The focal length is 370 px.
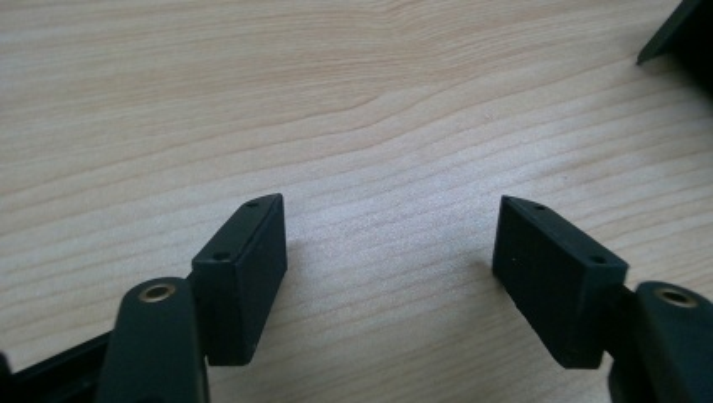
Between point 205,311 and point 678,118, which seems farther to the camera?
point 678,118

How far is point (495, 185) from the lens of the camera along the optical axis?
126 mm

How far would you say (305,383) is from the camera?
3.80 inches

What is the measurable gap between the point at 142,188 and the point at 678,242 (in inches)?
6.98

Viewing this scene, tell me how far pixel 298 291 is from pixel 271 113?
6.8 cm

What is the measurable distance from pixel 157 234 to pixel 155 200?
0.01m

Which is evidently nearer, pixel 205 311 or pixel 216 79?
pixel 205 311

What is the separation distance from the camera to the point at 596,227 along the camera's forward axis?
120mm

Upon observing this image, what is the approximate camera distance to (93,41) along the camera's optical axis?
15.1 cm

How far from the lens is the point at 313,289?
10.8cm

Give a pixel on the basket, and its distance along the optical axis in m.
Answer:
[681, 32], 0.140 m

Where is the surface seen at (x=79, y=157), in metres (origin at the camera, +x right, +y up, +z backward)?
(-0.096, 0.016, -0.126)

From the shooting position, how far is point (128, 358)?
0.05 m

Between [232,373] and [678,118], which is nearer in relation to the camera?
[232,373]

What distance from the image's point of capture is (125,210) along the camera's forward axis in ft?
0.39

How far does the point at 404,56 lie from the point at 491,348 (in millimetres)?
115

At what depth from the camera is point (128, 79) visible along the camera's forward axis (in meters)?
0.14

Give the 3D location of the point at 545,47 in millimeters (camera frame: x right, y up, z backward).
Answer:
(82, 67, -157)
